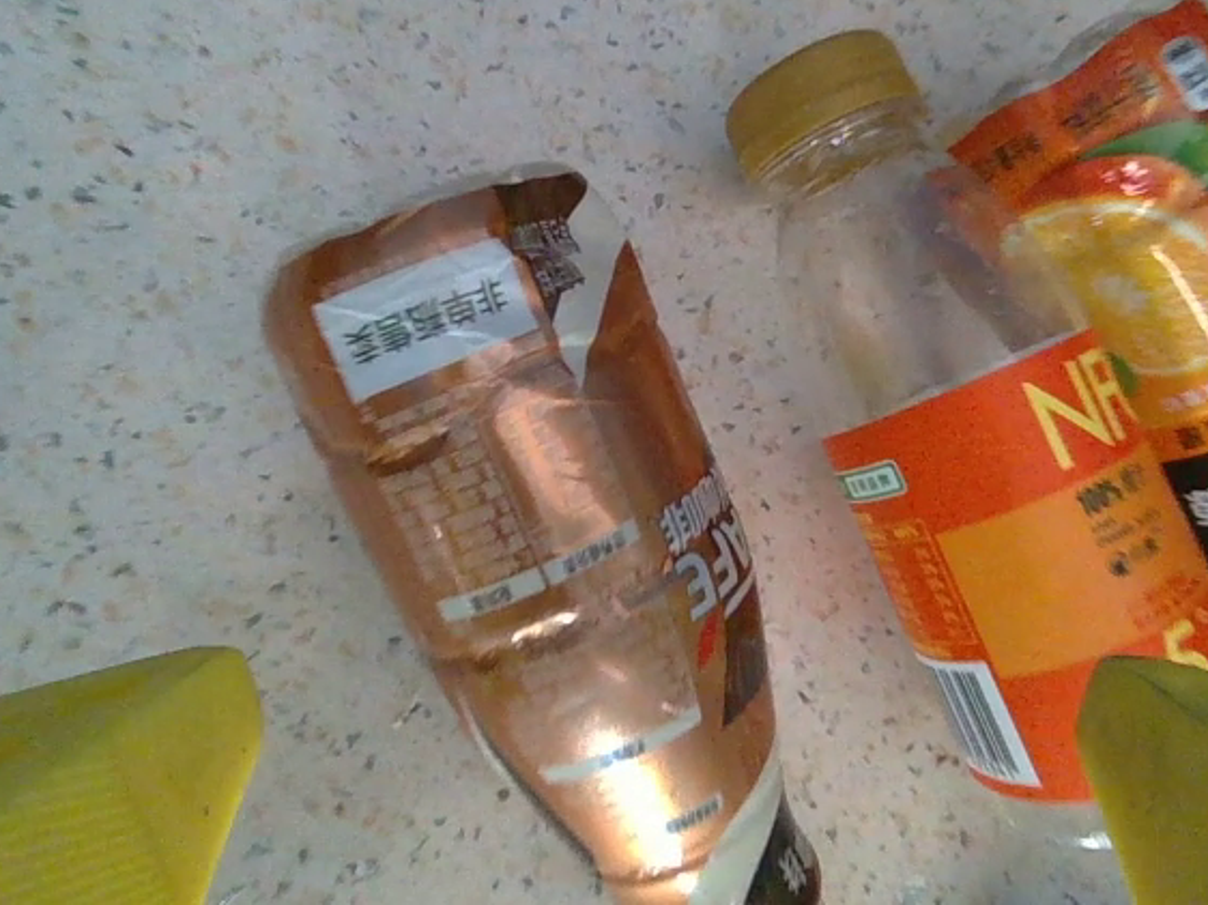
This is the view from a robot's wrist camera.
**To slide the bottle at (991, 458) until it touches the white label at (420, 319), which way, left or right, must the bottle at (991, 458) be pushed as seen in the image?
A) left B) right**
A

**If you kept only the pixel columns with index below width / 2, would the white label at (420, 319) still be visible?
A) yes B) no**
A

